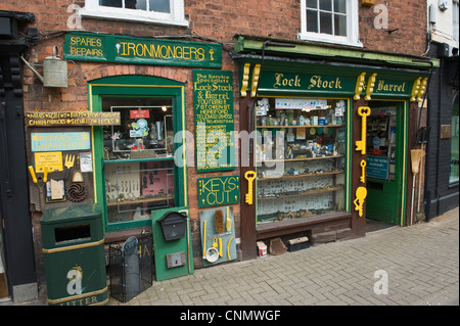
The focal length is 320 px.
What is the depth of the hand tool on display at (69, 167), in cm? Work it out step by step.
Endpoints: (70, 154), (67, 177)
Actual size ≈ 32.6 cm
Size in pixels = sqrt((70 - 67)^2 + (177 - 154)^2) = 23 px
Distance = focal length * actual size / size in pixels = 320 * 32.6 / 23 = 453.6 cm
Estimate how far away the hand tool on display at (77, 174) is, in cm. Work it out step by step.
Endpoints: (77, 167), (77, 182)
Actual size ≈ 20.2 cm
Size in pixels = 182 - 167 = 15 px
Distance = focal length * actual size / size in pixels = 320 * 20.2 / 15 = 430.9 cm
